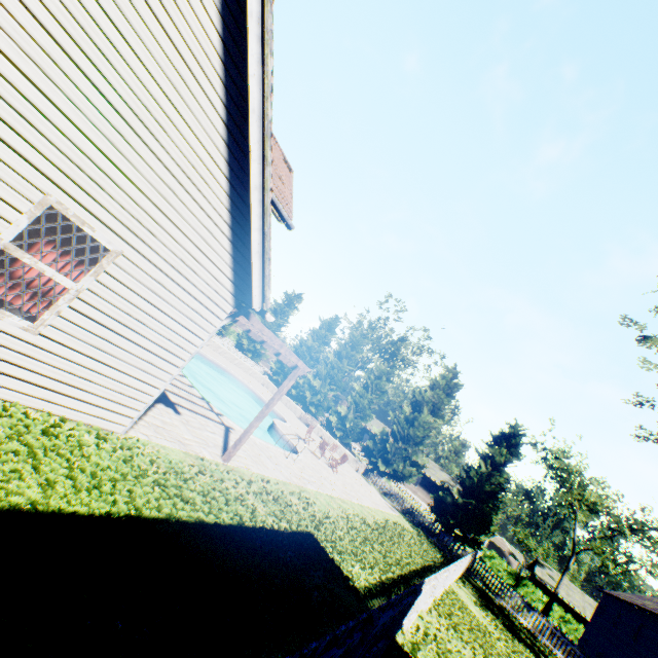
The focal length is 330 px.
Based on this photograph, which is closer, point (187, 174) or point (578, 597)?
point (187, 174)

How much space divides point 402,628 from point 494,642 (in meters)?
7.41

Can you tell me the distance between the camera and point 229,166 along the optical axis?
524cm

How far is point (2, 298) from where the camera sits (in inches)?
188

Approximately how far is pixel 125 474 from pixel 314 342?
114 ft

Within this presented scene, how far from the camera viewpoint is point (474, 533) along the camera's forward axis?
25266 millimetres

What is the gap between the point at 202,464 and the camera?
7.01 m

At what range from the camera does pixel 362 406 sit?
109 feet

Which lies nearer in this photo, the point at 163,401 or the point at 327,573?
the point at 327,573

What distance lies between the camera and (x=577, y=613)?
40.2 meters

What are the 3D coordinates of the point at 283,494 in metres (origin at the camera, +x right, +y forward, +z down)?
(-1.33, 9.55, 4.79)

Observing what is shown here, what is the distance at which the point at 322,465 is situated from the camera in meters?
18.6

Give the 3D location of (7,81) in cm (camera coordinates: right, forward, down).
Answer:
(-330, 338, -254)

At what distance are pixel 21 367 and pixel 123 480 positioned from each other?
2.07 meters

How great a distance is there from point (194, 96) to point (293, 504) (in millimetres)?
9697

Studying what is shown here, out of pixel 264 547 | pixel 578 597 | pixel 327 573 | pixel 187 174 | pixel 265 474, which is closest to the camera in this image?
pixel 187 174

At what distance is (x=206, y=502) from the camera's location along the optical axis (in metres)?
5.87

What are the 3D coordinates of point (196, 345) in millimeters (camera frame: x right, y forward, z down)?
(-2489, 6199, 320)

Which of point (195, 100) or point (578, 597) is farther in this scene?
point (578, 597)

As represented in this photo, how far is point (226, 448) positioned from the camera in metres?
9.34

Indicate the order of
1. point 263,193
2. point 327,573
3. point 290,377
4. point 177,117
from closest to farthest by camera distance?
1. point 177,117
2. point 263,193
3. point 327,573
4. point 290,377

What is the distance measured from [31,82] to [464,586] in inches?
947

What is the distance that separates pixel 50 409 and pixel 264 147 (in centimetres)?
509
